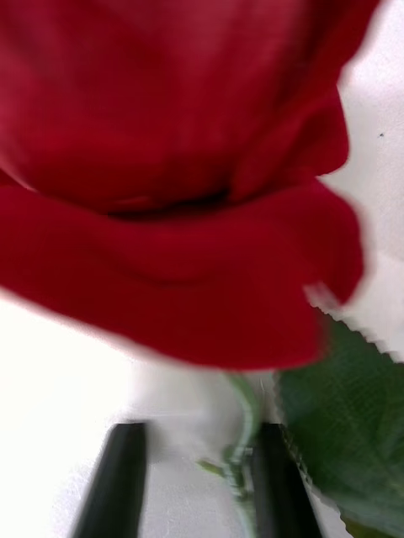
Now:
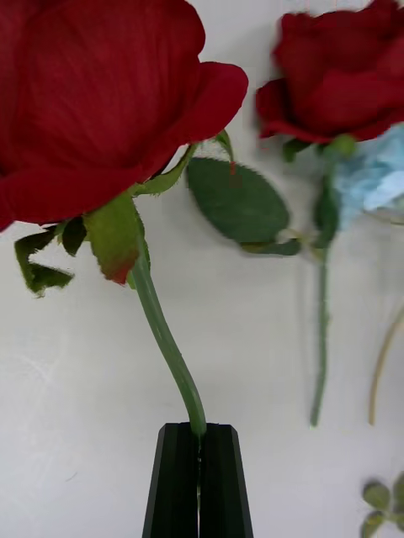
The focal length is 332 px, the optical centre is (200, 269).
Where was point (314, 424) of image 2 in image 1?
out of view
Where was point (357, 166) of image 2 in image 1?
out of view
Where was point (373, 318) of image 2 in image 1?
out of view
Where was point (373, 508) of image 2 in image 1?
out of view
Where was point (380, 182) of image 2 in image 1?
out of view
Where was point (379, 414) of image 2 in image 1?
out of view
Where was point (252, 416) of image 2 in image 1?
out of view
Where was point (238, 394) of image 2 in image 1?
out of view
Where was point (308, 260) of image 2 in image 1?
out of view
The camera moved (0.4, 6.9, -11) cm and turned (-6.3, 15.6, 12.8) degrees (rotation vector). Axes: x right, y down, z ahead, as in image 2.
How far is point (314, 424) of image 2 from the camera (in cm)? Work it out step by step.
In image 1: out of view, so can't triangulate
Depth by eye: about 30.3 cm
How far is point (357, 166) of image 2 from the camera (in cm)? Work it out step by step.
In image 1: out of view, so can't triangulate
Depth by eye: about 21.2 cm
